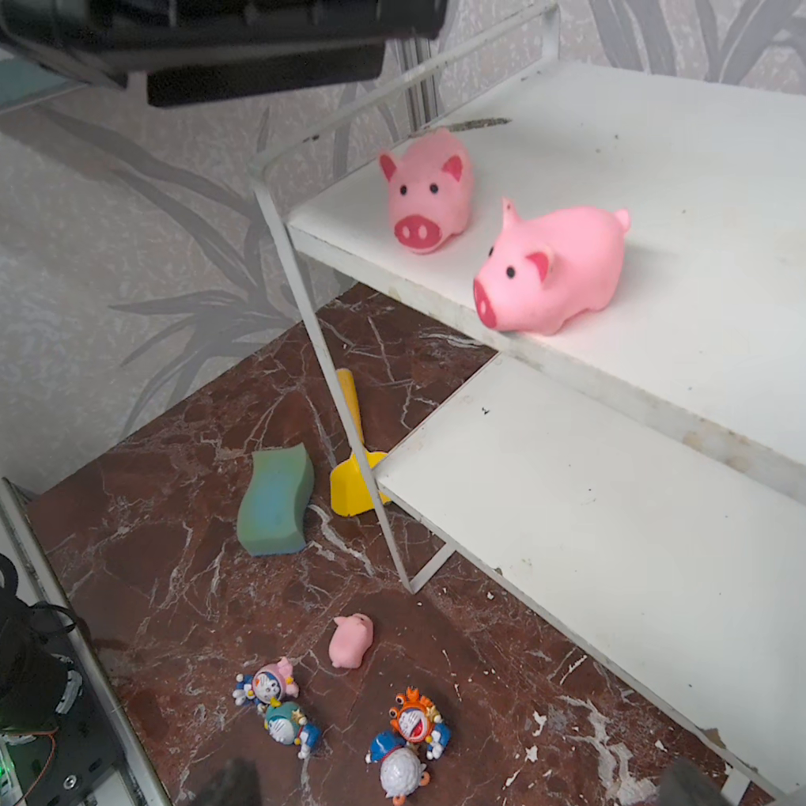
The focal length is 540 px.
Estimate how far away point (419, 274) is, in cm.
19.7
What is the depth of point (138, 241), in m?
0.64
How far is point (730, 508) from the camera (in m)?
0.32
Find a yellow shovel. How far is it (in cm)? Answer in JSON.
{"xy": [351, 496], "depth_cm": 55.5}
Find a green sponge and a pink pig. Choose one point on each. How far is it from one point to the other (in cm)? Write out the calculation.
Green sponge: at (277, 492), depth: about 54.9 cm
Pink pig: at (551, 271), depth: about 15.1 cm
Difference in the image plane: about 21.7 cm
Depth difference = 54.9 - 15.1 = 39.8 cm
Total distance = sqrt(difference in the image plane^2 + depth difference^2) = sqrt(21.7^2 + 39.8^2) = 45.3 cm
